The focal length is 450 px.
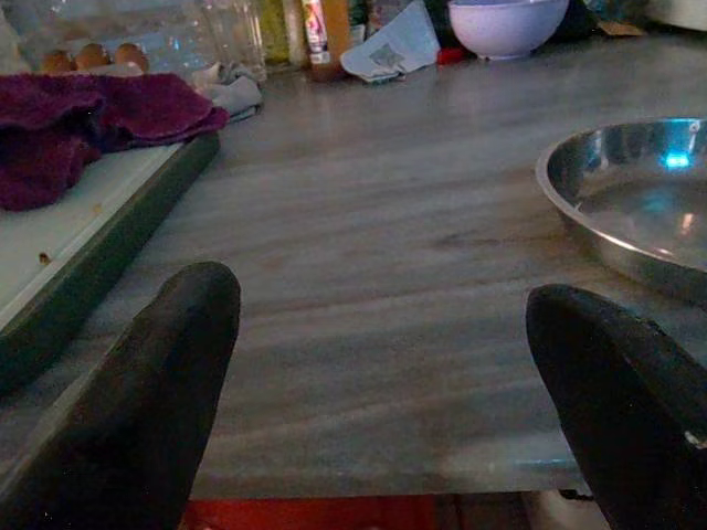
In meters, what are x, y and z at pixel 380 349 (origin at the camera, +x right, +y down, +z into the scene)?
(0.009, 0.031, 0.166)

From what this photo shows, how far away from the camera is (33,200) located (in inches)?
10.34

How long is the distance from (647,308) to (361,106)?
33.6 cm

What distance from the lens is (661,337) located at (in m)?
0.07

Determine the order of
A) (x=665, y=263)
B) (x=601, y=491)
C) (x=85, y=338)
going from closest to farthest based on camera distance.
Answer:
(x=601, y=491) → (x=665, y=263) → (x=85, y=338)

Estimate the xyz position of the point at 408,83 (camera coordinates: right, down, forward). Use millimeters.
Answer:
(56, -199, 488)

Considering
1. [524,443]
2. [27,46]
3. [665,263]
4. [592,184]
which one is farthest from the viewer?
[27,46]

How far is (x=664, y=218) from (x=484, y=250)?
0.08 meters

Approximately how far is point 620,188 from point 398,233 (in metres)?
0.11

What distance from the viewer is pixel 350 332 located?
17.5 cm

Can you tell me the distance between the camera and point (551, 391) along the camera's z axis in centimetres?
9.1

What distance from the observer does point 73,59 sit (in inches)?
22.69

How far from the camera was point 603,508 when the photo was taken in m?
0.07

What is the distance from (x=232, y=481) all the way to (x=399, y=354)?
6.9cm

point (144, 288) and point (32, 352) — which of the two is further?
point (144, 288)

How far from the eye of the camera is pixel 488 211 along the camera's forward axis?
240 mm

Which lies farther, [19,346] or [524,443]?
[19,346]

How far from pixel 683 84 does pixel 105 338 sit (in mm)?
470

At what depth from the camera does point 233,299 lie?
0.10 m

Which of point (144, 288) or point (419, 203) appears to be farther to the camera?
point (419, 203)

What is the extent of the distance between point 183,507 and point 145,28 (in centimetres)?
70.4

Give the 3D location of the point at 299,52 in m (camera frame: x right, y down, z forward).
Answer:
(-0.077, -0.287, 0.601)

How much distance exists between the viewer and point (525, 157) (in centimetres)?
29.1
